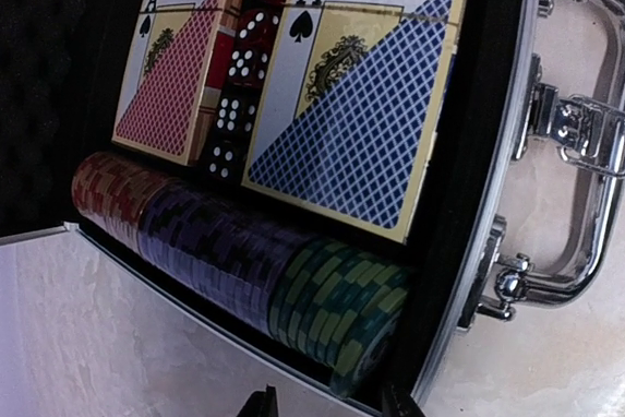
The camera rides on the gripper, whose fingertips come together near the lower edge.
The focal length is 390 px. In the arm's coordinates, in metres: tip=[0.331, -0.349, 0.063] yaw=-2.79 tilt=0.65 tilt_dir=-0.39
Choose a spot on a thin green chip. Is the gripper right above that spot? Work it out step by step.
Thin green chip: pixel (299, 321)
Where the gripper would land: (347, 389)
Error right in the picture ≈ -0.014 m
Error up in the picture ≈ 0.020 m
Picture right, in the arm's axes = (cos(yaw), sin(yaw)) = (cos(-2.79), sin(-2.79)) = (-0.939, -0.344)
Picture up, in the arm's axes = (-sin(yaw), cos(yaw)) = (0.344, -0.939)
Move = error right * picture right + error up * picture up = -0.014 * (-0.939, -0.344) + 0.020 * (0.344, -0.939) = (0.020, -0.014) m
Goal = tip + move = (0.331, -0.349) + (0.020, -0.014) = (0.351, -0.363) m
Distance to move = sqrt(0.020^2 + (-0.014)^2) = 0.024 m
Lined up (within 0.02 m)? 0.024 >= 0.02, so no
